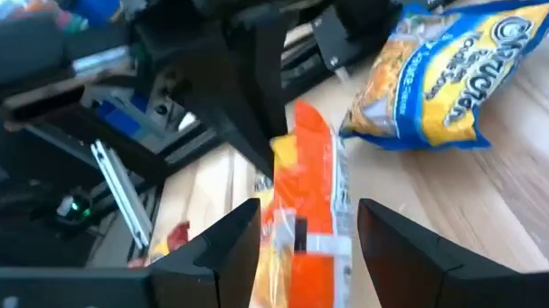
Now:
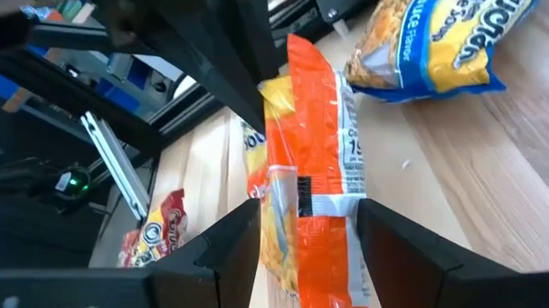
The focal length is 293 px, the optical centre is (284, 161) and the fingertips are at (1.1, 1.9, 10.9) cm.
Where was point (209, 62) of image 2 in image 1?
[231, 123]
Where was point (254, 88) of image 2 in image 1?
[266, 144]
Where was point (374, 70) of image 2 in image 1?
[373, 119]
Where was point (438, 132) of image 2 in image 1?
[431, 180]
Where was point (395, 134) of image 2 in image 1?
[393, 179]
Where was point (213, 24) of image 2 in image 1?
[235, 92]
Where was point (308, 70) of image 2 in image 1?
[311, 131]
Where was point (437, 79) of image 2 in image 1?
[430, 134]
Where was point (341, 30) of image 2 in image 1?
[342, 76]
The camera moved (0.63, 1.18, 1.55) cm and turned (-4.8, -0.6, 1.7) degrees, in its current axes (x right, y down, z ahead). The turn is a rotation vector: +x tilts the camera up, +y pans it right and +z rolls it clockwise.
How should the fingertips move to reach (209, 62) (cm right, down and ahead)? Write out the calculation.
Match in image 1: (231, 123)
Lens distortion: small
With the camera's turn undone = (231, 123) rotated by (4.8, 0.6, -1.7) degrees = (232, 99)
Shift in y = 99 − 62 = 37 px
Pixels from centre = 99 − 161 = -62 px
Depth = (focal length × move down − pixels from centre × move ahead) ÷ shift = (293 × 1.18 − (-62) × 1.55) ÷ 37 = (345.74 − (-96.1)) ÷ 37 = 441.84 ÷ 37 = 11.9 cm
Right of the camera = (x − centre x) × depth ÷ focal length = (209 − 284) × 11.9 ÷ 293 = -3.0 cm
Down from the camera = (y − centre y) × depth ÷ focal length = (62 − 161) × 11.9 ÷ 293 = -4.0 cm
From the fingertips = (right, down, depth) − fingertips = (-3.0, -4.0, 11.9) − (1.1, 1.9, 10.9) = (-4.1, -5.9, 1.0) cm
Would the fingertips close on that exact spot? no
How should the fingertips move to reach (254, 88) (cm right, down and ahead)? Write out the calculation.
Match in image 1: (266, 144)
Lens distortion: small
With the camera's turn undone = (266, 144) rotated by (4.8, 0.6, -1.7) degrees = (268, 120)
Shift in y = 120 − 88 = 32 px
Pixels from centre = 120 − 161 = -41 px
Depth = (focal length × move down − pixels from centre × move ahead) ÷ shift = (293 × 1.18 − (-41) × 1.55) ÷ 32 = (345.74 − (-63.55)) ÷ 32 = 409.29 ÷ 32 = 12.8 cm
Right of the camera = (x − centre x) × depth ÷ focal length = (254 − 284) × 12.8 ÷ 293 = -1.3 cm
Down from the camera = (y − centre y) × depth ÷ focal length = (88 − 161) × 12.8 ÷ 293 = -3.2 cm
From the fingertips = (right, down, depth) − fingertips = (-1.3, -3.2, 12.8) − (1.1, 1.9, 10.9) = (-2.4, -5.1, 1.9) cm
Would the fingertips close on that exact spot? no
